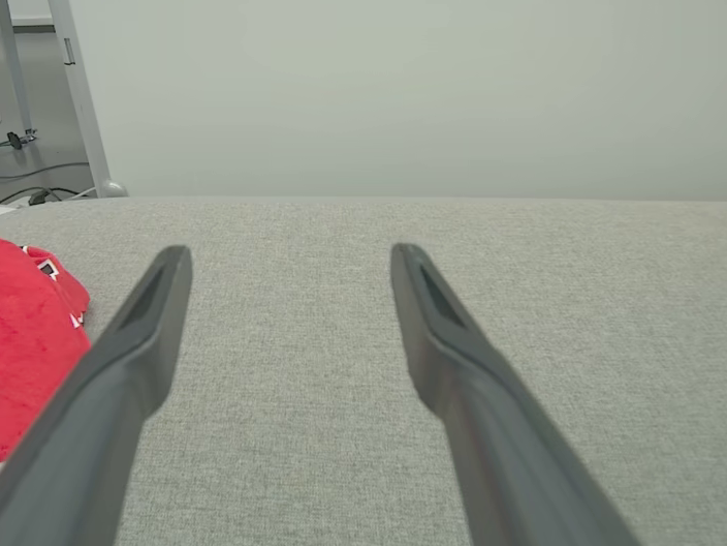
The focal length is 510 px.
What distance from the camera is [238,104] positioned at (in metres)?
0.63

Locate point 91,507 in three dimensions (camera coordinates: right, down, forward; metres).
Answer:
(-0.033, 0.028, 0.058)

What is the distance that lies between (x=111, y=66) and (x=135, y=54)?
4.1 cm

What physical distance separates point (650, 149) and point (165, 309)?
0.74m

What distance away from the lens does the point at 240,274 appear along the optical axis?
356mm

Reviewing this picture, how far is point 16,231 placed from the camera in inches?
15.88

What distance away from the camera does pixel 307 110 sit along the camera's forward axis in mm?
643

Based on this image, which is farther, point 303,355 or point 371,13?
point 371,13

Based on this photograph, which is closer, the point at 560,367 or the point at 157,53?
the point at 560,367

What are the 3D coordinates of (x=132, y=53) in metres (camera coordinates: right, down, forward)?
(-0.293, -0.282, 0.585)

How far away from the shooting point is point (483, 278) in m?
0.37

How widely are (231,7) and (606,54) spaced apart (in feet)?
1.44

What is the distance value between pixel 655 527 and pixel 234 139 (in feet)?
1.94

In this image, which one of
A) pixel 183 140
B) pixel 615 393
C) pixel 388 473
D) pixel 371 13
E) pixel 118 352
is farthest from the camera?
pixel 183 140

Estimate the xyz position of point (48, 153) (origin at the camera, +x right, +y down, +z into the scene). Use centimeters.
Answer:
(-92.2, -34.8, 132.1)

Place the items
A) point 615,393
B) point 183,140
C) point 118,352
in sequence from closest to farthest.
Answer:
1. point 118,352
2. point 615,393
3. point 183,140

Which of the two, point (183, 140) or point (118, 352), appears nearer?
point (118, 352)

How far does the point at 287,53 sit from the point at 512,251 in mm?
377

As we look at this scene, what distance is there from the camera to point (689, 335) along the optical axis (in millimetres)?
339

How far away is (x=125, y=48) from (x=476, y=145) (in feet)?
1.55

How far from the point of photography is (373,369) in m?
0.29

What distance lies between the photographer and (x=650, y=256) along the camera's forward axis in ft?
1.34

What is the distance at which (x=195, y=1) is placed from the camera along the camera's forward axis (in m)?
0.55
